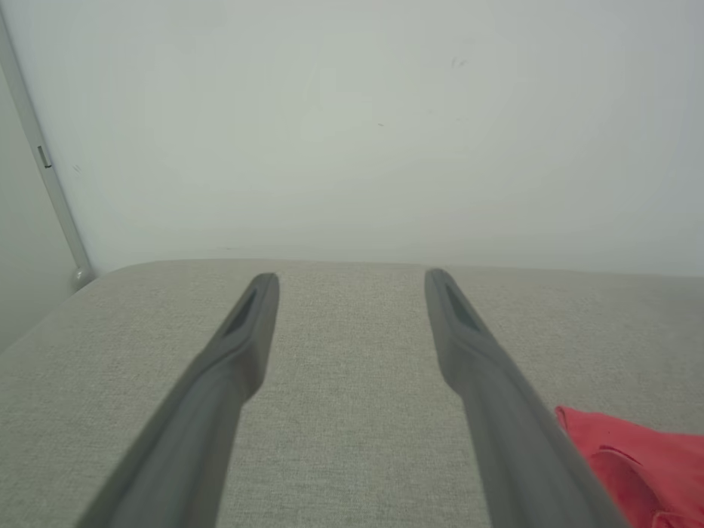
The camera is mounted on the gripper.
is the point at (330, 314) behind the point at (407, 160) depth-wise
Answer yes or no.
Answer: No.
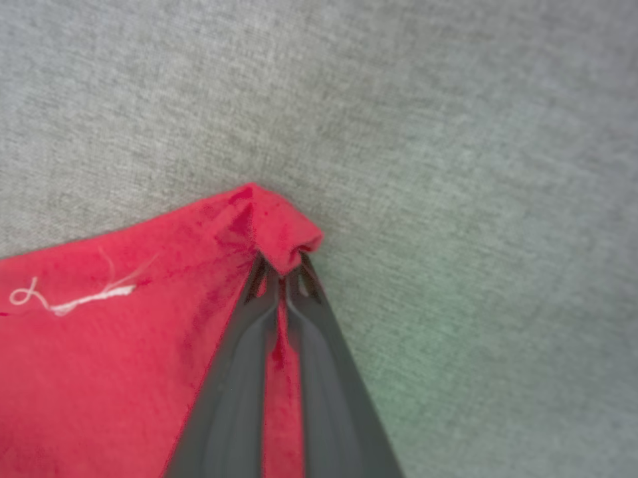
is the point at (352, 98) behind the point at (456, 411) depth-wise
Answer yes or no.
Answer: No.
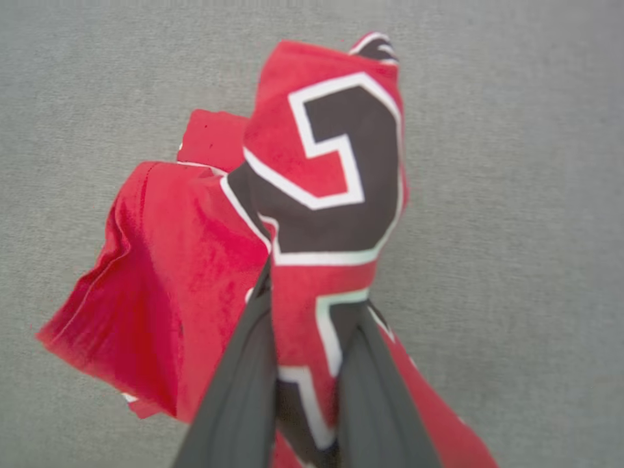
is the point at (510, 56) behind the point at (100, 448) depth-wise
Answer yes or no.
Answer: Yes.
